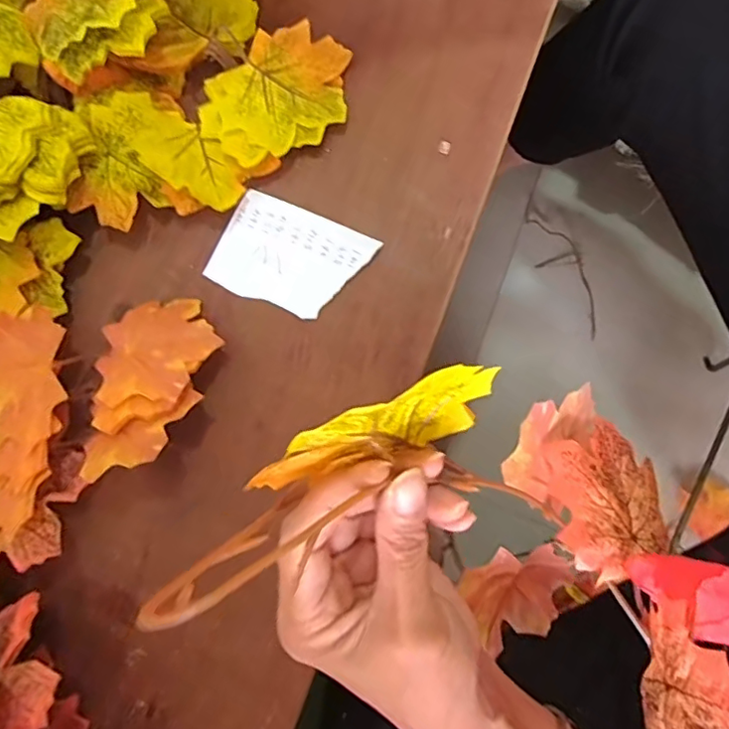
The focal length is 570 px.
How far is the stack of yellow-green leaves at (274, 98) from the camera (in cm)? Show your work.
Endpoints: (222, 152), (335, 41)
Real size ≈ 10.6 cm
Size in the image = √((335 − 222)² + (152 − 41)²) = 158 px
Depth = focal length × real size ÷ size in the image = 570 × 10.6 ÷ 158 = 38.2 cm
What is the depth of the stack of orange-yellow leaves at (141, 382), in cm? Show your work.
Endpoints: (198, 301), (83, 487)
Real size ≈ 12.9 cm
Size in the image = √((198 − 83)² + (487 − 301)²) = 219 px
Depth = focal length × real size ÷ size in the image = 570 × 12.9 ÷ 219 = 33.6 cm
